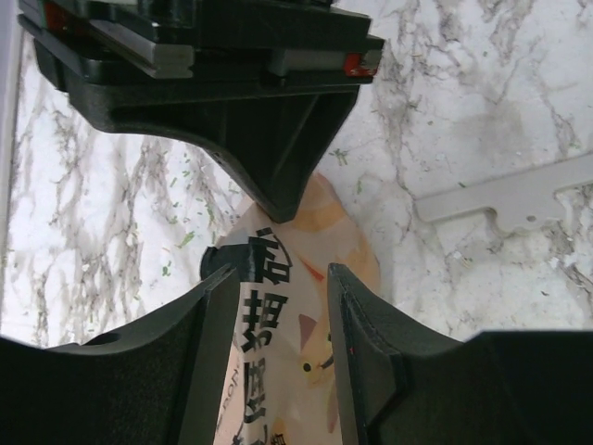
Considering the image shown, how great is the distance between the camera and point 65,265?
439 millimetres

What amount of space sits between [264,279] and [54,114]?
459 mm

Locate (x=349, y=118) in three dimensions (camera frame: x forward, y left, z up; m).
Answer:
(0.332, -0.046, 0.100)

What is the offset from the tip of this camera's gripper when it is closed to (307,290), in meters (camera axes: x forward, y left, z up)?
(0.047, -0.011, -0.016)

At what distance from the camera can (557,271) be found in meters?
0.269

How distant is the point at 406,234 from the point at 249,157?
7.90 inches

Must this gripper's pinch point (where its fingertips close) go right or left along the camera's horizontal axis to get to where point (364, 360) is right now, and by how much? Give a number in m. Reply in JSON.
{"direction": "right", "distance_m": 0.020}

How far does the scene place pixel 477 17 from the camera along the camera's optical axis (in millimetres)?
302

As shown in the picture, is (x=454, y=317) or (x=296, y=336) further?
(x=454, y=317)

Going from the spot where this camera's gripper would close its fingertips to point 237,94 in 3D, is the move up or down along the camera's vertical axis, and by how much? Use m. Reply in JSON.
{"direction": "up", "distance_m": 0.058}

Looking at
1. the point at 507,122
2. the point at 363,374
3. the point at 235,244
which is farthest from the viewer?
the point at 507,122

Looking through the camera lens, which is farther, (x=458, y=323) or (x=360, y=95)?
(x=360, y=95)

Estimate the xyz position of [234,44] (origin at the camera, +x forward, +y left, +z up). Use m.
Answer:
(0.087, 0.016, 0.044)

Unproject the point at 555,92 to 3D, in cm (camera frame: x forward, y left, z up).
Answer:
(27.9, -19.8, 10.5)

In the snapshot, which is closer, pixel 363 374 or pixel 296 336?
pixel 363 374

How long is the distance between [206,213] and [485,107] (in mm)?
275

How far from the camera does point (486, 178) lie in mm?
290

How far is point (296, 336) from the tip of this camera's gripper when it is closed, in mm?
55

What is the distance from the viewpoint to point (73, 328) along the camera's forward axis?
42.7 centimetres

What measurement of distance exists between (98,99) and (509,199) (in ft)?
0.922

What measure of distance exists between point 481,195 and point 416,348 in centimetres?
25.3

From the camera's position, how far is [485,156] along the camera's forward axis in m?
0.292

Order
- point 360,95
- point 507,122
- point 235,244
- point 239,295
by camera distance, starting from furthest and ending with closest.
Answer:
point 360,95, point 507,122, point 235,244, point 239,295

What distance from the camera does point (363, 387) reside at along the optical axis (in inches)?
2.87

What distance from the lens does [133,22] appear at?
0.074m

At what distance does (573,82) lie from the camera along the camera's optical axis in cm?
27.5

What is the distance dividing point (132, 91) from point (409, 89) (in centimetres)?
28.0
